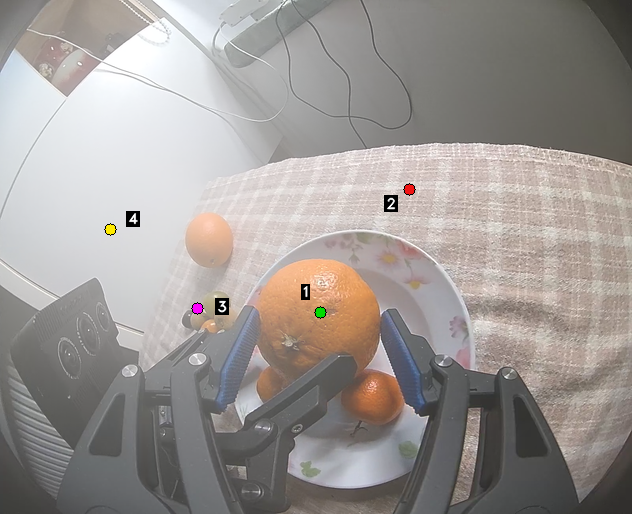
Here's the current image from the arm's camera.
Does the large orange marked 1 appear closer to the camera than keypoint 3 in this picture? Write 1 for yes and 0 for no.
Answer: 1
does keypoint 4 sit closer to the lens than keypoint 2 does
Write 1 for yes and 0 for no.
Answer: 0
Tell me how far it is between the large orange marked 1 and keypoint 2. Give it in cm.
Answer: I'd say 14.9 centimeters.
